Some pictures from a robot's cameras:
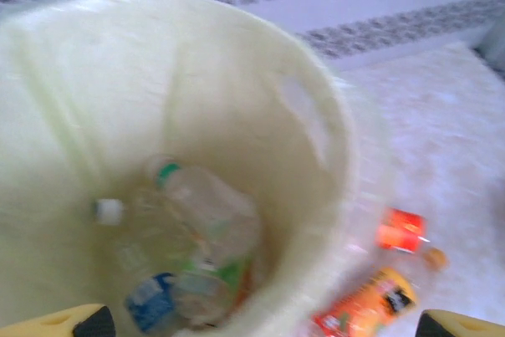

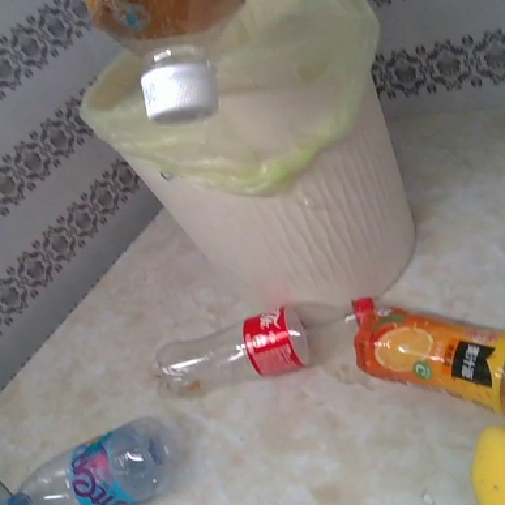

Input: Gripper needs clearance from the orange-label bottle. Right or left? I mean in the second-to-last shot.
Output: left
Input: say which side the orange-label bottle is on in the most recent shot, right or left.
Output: right
